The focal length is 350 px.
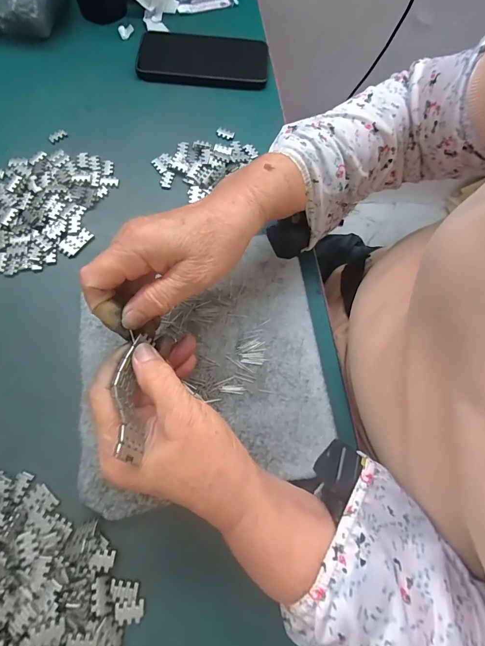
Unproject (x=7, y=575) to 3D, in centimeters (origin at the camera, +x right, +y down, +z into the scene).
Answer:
(-15.9, 16.3, 26.1)

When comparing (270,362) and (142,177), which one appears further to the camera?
(142,177)

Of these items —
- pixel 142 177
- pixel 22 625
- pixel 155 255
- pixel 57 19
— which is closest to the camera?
pixel 155 255

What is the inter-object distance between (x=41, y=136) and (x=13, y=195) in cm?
8.3

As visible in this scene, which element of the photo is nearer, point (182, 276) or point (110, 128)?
point (182, 276)

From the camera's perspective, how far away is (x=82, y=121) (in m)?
0.366

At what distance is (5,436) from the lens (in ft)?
0.973

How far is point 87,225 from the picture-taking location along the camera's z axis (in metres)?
0.337

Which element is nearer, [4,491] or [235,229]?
[235,229]

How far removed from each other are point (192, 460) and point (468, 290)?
0.180m

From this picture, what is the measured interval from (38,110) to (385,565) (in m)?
0.523

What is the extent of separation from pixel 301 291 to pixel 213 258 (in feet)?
0.453

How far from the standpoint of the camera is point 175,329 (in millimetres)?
317

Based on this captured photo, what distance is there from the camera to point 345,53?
0.670m

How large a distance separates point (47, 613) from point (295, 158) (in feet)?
1.156

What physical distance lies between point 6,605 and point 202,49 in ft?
1.898

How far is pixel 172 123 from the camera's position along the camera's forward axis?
0.380 meters

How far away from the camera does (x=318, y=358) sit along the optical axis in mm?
324

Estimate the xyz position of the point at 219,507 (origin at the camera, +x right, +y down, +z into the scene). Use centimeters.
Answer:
(-1.5, 10.0, 22.1)

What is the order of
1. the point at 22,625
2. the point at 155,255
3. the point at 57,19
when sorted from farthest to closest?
the point at 57,19, the point at 22,625, the point at 155,255

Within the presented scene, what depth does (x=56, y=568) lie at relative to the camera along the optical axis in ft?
0.889

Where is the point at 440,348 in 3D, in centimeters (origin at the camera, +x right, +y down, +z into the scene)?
(11.8, 1.1, 22.2)

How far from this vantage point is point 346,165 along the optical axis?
10.26 inches
